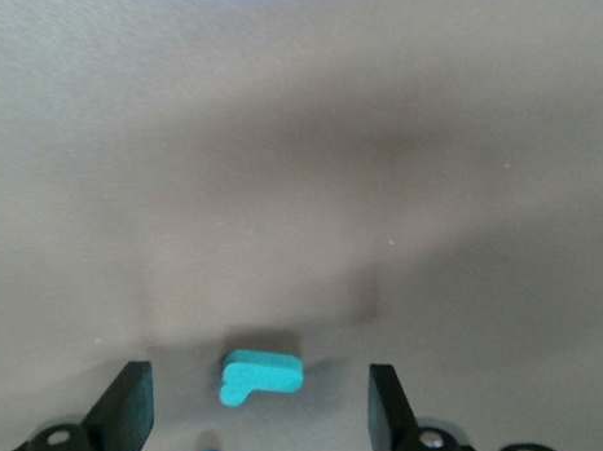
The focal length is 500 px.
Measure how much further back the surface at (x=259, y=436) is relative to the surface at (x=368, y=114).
0.031 m
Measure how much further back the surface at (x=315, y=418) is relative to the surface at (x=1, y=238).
0.028 m
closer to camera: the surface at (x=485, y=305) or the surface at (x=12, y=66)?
the surface at (x=12, y=66)
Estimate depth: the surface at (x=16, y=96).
0.137 m
